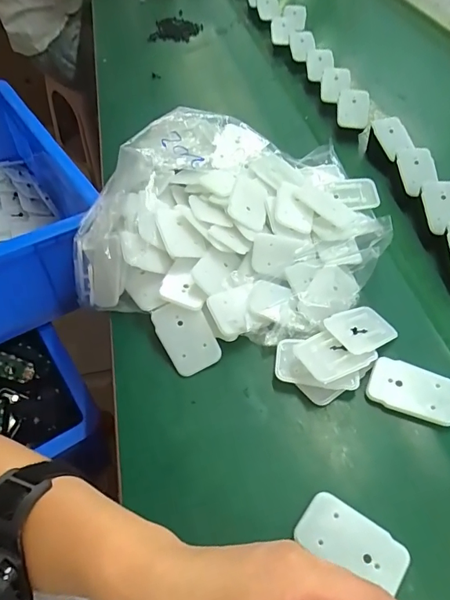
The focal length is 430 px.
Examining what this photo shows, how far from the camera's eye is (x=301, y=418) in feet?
1.149

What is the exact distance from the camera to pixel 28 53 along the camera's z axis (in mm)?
1110

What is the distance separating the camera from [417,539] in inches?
11.76

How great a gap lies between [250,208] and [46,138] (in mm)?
318

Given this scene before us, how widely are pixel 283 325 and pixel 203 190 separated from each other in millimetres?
182

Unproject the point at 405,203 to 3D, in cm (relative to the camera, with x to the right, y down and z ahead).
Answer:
(21.5, -11.5, 51.3)

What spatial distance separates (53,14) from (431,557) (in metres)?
1.166

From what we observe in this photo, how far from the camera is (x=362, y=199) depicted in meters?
0.473

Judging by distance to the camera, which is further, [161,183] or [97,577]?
[161,183]

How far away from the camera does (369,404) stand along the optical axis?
1.169ft

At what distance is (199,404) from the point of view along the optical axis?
1.177 ft

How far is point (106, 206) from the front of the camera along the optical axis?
46.3cm

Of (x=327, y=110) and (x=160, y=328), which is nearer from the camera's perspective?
(x=160, y=328)

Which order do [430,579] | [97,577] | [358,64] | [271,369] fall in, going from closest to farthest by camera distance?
[97,577]
[430,579]
[271,369]
[358,64]

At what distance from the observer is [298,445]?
335mm

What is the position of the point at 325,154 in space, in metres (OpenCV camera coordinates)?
(0.117, -0.169, 0.502)

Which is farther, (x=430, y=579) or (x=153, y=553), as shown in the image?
(x=430, y=579)

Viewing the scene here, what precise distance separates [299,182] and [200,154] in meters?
0.116

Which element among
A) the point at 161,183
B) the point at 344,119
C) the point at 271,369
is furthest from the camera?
the point at 344,119

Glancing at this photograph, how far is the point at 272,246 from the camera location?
0.426m

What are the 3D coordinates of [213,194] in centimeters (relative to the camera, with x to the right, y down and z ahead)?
(-1.2, -11.3, 46.2)

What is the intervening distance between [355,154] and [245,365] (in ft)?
1.218

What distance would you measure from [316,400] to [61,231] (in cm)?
31.3
